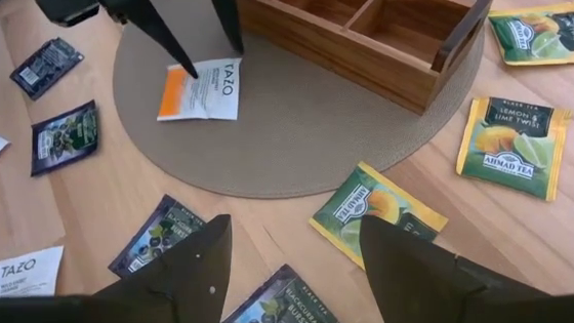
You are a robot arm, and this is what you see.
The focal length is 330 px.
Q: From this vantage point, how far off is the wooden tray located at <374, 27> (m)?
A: 0.312 metres.
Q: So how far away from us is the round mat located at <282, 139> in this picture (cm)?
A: 29.3 centimetres.
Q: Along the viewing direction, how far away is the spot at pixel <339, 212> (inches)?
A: 10.1 inches.
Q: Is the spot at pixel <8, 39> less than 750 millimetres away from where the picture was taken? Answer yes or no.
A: Yes.
